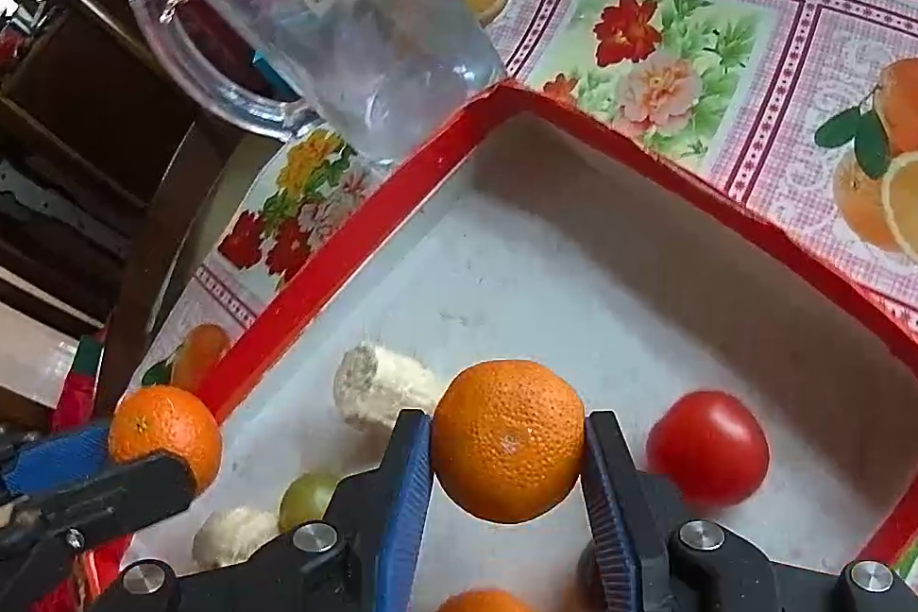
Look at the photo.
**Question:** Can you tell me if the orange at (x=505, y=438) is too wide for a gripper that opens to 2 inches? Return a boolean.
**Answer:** false

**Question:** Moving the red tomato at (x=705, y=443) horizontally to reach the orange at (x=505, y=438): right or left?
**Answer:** left

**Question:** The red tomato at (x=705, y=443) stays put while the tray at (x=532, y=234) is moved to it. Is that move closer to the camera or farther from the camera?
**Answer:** closer

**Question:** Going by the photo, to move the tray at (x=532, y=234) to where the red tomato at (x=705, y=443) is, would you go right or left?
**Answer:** right

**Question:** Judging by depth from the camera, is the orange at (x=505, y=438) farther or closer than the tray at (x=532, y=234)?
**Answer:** closer

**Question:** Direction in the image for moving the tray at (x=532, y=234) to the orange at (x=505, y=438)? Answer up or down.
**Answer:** down

